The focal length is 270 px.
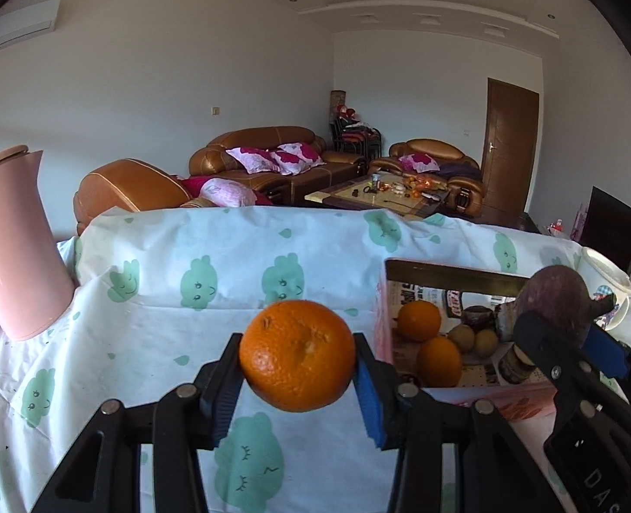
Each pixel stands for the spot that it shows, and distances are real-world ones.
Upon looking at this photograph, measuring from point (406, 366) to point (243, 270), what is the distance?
0.187 meters

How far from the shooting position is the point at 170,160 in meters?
2.156

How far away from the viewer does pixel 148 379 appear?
0.536 feet

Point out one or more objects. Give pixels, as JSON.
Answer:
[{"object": "pink box", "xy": [496, 402]}, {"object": "pink kettle", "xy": [5, 244]}]

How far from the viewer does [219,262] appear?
0.908 ft

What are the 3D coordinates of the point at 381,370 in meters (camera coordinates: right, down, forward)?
(0.024, 0.041, 0.088)

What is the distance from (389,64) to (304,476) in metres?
4.906

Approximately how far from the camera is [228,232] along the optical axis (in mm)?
289

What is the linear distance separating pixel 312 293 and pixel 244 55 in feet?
10.935

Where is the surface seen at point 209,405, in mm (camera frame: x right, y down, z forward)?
(-31, 44, 65)

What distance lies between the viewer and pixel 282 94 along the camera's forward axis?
124.01 inches

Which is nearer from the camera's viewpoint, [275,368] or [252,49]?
[275,368]

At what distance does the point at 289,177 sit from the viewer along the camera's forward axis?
2.362m

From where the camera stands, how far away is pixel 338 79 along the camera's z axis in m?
3.995

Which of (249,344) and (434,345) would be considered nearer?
(249,344)

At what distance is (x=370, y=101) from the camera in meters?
3.912

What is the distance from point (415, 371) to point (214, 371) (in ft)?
0.541

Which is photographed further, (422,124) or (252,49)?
(422,124)
